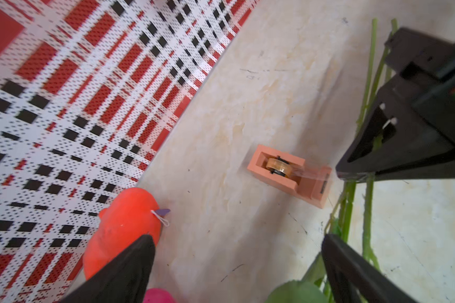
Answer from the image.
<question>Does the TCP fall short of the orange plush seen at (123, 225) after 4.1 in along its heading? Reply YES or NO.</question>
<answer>YES</answer>
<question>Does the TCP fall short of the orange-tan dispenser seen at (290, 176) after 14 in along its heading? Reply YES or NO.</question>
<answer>NO</answer>
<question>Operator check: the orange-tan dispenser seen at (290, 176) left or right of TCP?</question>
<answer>right</answer>
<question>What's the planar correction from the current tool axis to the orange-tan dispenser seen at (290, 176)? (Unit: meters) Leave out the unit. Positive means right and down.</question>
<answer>0.078, 0.069</answer>
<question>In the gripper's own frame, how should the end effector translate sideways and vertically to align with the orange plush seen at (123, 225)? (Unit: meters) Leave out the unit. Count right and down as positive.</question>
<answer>-0.192, 0.165</answer>
